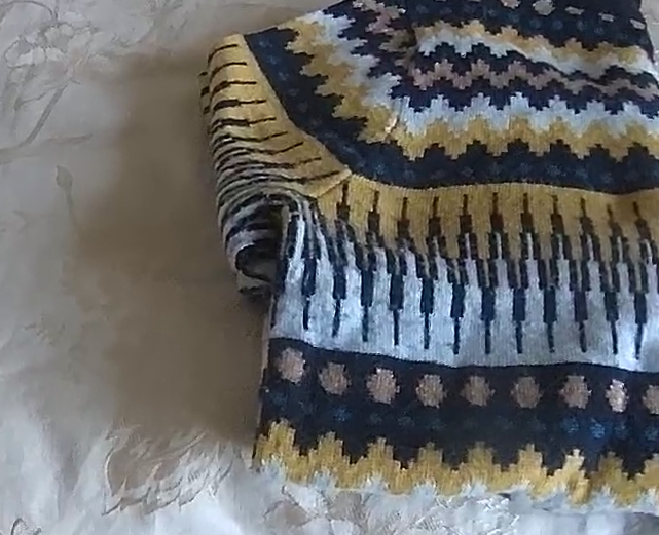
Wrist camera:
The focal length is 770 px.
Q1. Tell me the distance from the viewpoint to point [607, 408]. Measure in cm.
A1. Roughly 26.3 centimetres.

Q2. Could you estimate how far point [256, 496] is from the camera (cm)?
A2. Roughly 28.2 centimetres.

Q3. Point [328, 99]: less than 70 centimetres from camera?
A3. Yes.

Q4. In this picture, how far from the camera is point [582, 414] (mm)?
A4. Roughly 259 millimetres.

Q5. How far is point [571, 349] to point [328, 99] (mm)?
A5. Roughly 154 millimetres.

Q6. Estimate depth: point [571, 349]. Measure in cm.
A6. Roughly 27.3 centimetres.

